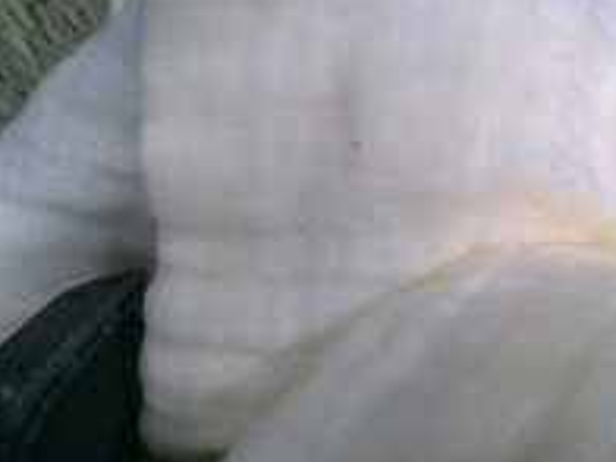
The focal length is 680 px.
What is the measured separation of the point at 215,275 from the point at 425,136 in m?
0.03

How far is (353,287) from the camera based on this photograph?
8.0 centimetres

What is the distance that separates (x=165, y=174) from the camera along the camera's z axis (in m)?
0.08

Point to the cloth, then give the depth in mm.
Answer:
(451, 205), 80 mm

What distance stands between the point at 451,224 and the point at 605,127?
22mm

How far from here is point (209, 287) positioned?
0.08m

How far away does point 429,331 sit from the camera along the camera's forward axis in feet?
0.25

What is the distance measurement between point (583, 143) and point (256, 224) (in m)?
0.04

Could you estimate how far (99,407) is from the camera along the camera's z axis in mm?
79

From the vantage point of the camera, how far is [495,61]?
0.08 m

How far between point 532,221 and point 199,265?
0.04 m

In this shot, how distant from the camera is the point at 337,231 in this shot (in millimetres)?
80

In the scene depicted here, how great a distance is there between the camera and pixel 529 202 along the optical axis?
0.08m

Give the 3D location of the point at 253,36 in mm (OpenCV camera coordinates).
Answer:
(-6, -22, 80)

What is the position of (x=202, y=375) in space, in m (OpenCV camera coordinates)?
(-0.012, 0.017, 0.082)
